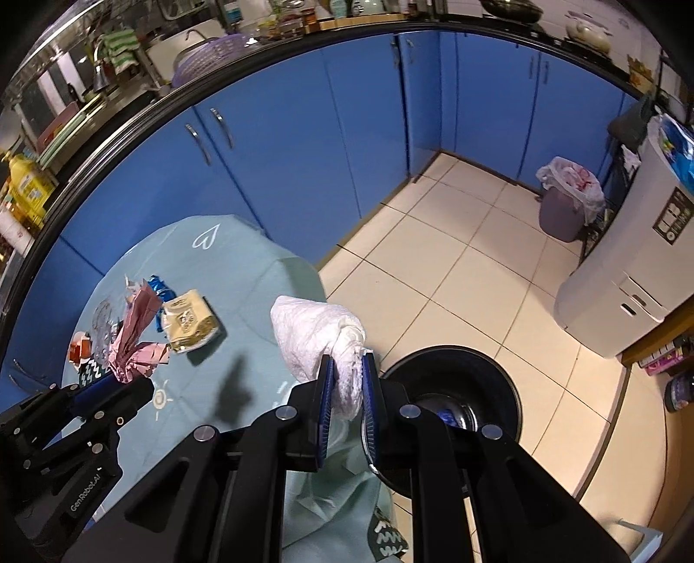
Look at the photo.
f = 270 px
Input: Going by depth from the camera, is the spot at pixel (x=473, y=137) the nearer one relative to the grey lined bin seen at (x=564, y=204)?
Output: No.
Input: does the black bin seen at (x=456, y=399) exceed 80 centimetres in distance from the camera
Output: No.
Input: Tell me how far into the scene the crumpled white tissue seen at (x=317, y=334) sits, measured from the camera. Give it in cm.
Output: It's about 12.5 centimetres away.
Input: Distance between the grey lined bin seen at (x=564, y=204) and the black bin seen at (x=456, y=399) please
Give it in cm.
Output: Around 87.3 centimetres, point to point.
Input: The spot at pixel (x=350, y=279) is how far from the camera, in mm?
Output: Maybe 961 millimetres.
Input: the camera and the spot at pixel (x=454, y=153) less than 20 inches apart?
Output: No.
